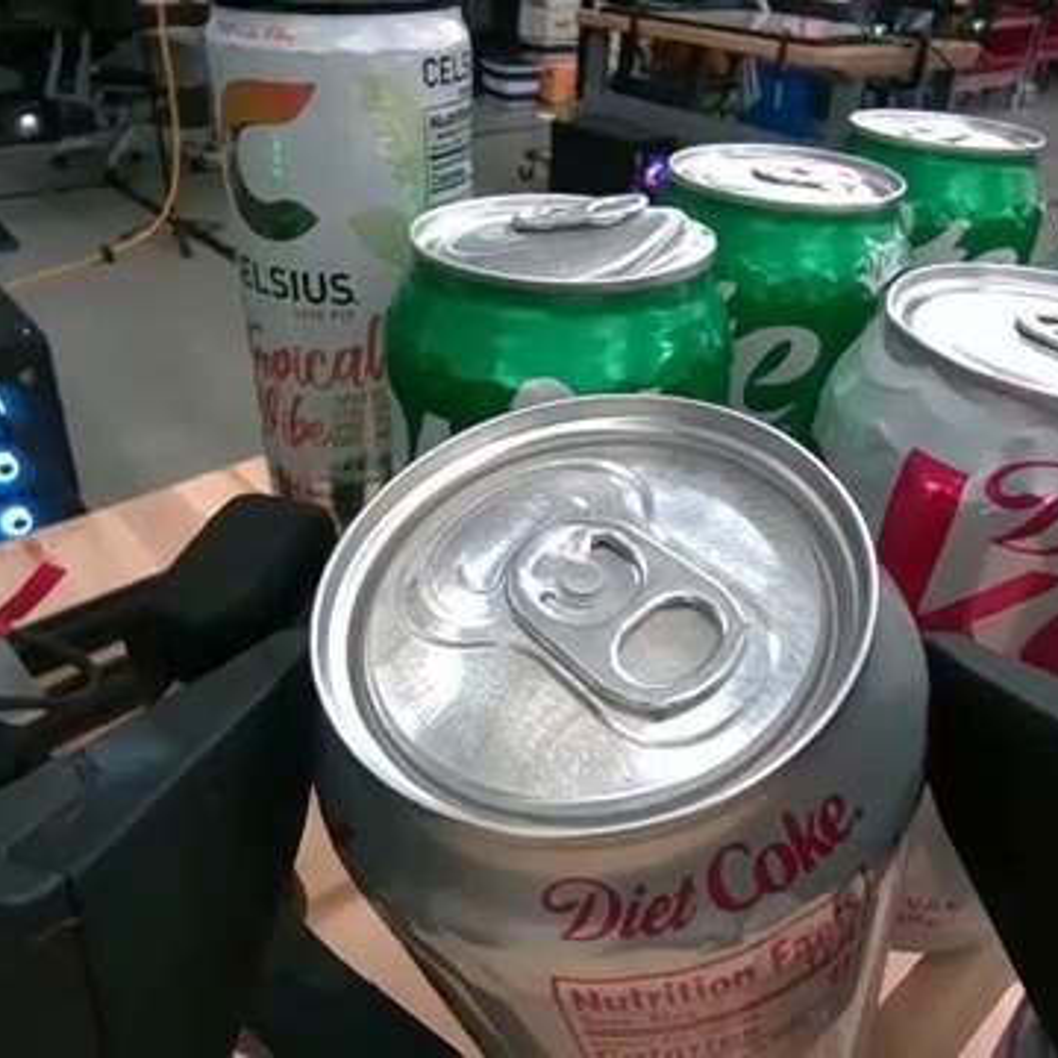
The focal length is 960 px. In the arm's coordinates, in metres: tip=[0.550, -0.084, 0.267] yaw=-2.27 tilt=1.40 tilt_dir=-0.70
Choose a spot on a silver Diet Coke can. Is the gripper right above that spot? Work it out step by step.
Silver Diet Coke can: pixel (615, 733)
Spot straight below the gripper: (641, 682)
Offset right in the image ≈ -0.005 m
Offset up in the image ≈ -0.019 m
Image right, in the arm's axes = (cos(yaw), sin(yaw)) = (cos(-2.27), sin(-2.27)) = (-0.644, -0.765)
Image up, in the arm's axes = (-sin(yaw), cos(yaw)) = (0.765, -0.644)
Move = offset right * image right + offset up * image up = -0.005 * (-0.644, -0.765) + (-0.019) * (0.765, -0.644) = (-0.011, 0.016) m
New position = tip + move = (0.550, -0.084) + (-0.011, 0.016) = (0.539, -0.068) m
Distance to move = sqrt((-0.011)^2 + 0.016^2) = 0.019 m
Lined up (within 0.02 m)? 0.019 < 0.02, so yes
